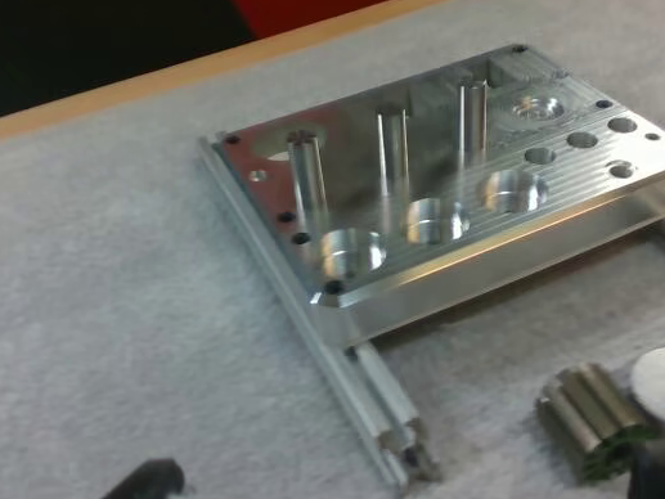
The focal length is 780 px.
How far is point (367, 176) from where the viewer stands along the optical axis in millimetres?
456

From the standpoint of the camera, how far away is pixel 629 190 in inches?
16.80

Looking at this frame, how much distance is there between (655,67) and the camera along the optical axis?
0.63 metres

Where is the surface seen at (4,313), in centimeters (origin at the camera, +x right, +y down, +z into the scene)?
(-19.5, 3.8, 48.1)

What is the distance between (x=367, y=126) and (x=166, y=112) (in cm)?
22.3

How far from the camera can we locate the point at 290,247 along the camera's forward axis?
41.4cm

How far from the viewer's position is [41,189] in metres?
0.58

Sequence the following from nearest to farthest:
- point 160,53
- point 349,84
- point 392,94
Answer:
1. point 392,94
2. point 349,84
3. point 160,53

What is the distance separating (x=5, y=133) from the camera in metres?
0.66

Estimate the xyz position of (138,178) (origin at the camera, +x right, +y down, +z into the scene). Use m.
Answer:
(-0.141, -0.052, 0.581)

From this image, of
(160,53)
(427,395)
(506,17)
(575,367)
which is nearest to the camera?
(575,367)

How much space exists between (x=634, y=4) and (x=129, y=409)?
57.8 cm

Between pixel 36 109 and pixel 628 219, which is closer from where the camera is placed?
pixel 628 219

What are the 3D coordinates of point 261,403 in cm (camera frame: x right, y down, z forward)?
(-3.6, 7.9, 40.5)

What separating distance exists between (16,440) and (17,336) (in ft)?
0.26

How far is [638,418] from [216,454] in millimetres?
198

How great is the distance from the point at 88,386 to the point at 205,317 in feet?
0.24

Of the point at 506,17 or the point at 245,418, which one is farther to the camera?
the point at 506,17

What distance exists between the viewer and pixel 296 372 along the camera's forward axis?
420 mm

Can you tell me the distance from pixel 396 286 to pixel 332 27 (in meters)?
0.43

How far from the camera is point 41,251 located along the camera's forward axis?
1.718 feet

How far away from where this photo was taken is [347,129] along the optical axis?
49.7 centimetres

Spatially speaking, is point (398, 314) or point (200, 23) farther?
point (200, 23)
